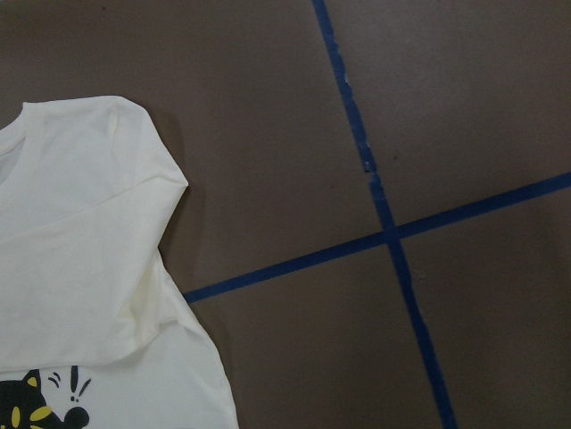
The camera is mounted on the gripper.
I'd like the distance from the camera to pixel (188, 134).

39.1 cm.

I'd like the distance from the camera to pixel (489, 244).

30.0 cm.

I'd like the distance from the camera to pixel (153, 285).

36.7 cm.

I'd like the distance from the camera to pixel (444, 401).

29.7 cm.

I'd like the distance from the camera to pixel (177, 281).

37.5 cm.

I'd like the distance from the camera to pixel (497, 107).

30.9 cm.

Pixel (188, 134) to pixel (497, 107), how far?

26.4 cm.

